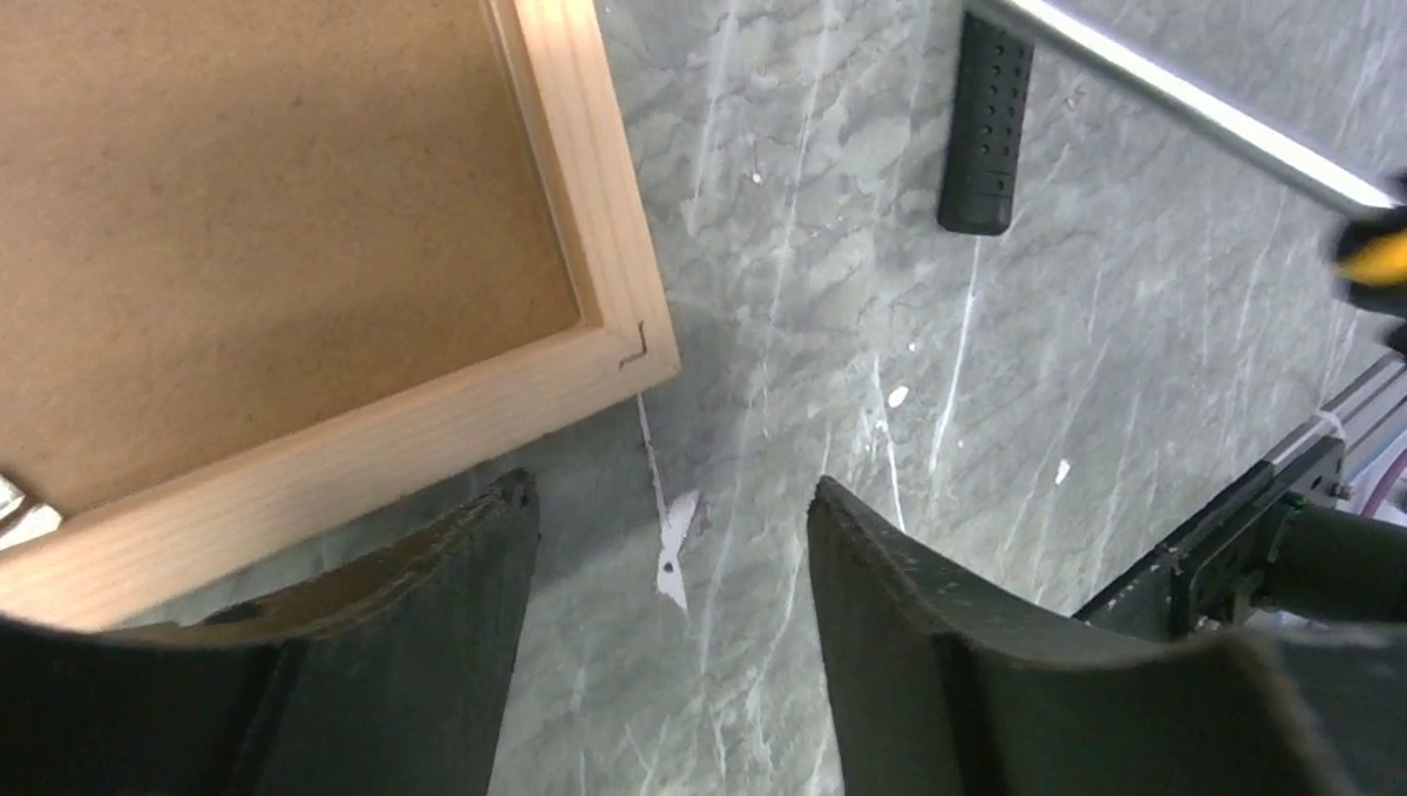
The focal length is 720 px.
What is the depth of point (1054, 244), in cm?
24.7
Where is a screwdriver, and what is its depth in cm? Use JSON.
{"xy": [1361, 198], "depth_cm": 9.0}
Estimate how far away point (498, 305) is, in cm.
13.4
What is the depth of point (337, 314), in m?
0.119
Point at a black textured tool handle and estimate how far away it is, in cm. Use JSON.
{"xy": [994, 58], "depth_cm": 19.5}
